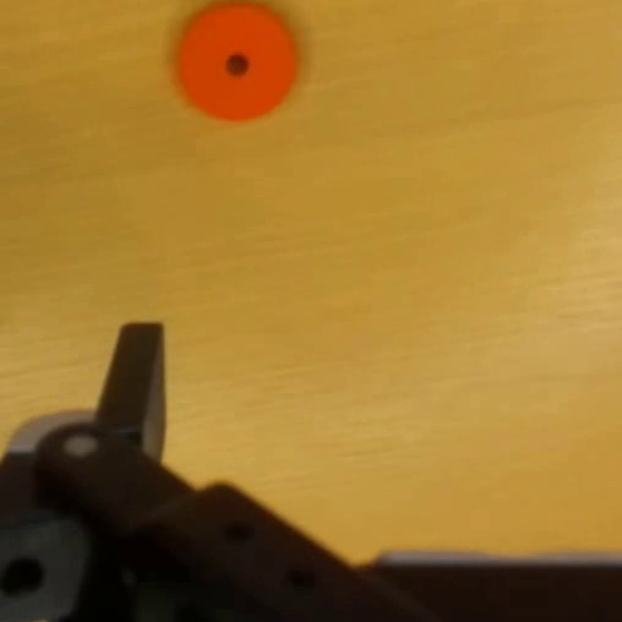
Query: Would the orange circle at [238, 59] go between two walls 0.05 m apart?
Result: Yes
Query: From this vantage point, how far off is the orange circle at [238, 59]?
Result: 279 mm
